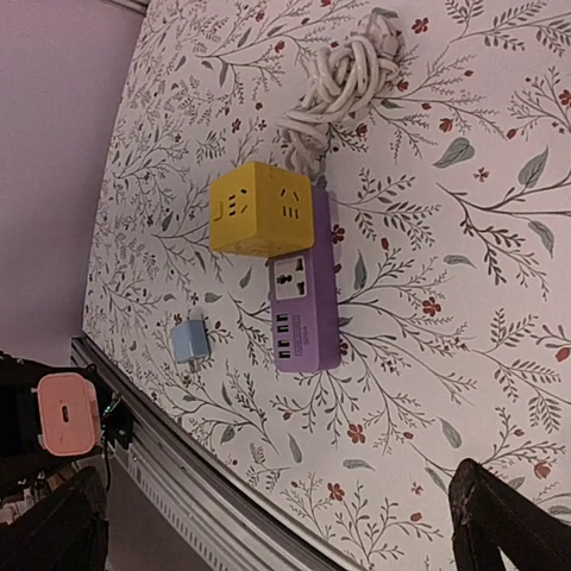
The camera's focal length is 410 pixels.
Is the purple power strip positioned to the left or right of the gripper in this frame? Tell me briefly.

Hmm, right.

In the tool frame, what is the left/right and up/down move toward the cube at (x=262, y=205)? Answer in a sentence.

The offset is 0.8 cm to the left and 1.9 cm up.

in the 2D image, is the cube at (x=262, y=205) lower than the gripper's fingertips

No.

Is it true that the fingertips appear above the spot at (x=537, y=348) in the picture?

No.

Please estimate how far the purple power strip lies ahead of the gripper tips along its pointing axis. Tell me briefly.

About 23.7 cm, forward only.

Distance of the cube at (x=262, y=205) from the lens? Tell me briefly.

Approximately 28.1 cm.

